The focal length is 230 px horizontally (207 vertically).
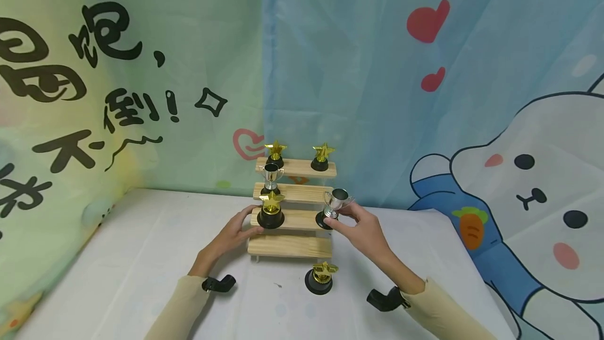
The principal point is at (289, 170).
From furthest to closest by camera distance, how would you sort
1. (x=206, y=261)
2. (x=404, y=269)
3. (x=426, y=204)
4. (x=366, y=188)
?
(x=426, y=204) > (x=366, y=188) > (x=206, y=261) > (x=404, y=269)

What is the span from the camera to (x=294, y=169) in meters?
0.59

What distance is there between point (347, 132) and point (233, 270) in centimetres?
45.4

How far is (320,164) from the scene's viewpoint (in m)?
0.59

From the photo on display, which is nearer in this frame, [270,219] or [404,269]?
[404,269]

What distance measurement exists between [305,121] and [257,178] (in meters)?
0.26

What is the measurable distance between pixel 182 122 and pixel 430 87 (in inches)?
21.62

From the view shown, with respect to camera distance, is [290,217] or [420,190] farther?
[420,190]

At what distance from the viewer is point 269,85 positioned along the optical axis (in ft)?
1.57

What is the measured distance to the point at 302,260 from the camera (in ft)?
1.97

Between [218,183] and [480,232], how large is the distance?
2.554 ft

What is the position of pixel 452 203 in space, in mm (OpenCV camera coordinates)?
(496, 111, 714)

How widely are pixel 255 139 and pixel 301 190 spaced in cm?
18.3

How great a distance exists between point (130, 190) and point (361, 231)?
26.96 inches

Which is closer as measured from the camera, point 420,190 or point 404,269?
point 404,269

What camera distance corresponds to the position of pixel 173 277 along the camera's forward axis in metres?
0.56

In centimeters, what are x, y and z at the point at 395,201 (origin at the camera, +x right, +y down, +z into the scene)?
(33.8, 11.0, 74.9)

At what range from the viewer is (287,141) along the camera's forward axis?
1.887 feet

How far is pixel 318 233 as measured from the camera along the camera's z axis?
663mm

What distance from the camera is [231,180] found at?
708mm

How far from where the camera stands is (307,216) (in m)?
0.58

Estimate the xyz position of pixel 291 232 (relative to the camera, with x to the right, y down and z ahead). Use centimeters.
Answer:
(0.4, 17.5, 60.1)

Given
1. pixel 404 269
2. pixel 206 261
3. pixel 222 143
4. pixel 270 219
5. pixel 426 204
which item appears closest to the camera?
pixel 404 269
